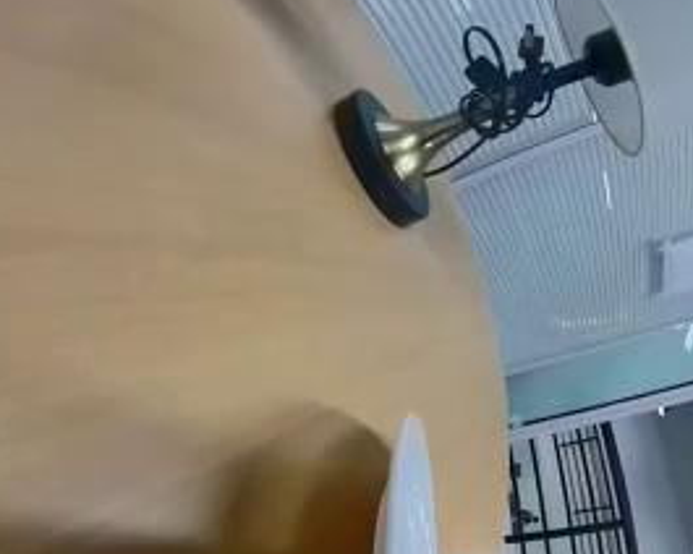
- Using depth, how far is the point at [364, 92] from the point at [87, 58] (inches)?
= 10.1
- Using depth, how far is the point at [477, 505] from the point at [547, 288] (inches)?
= 47.2
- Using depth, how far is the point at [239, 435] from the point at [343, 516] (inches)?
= 2.7
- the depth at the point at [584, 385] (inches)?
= 79.5
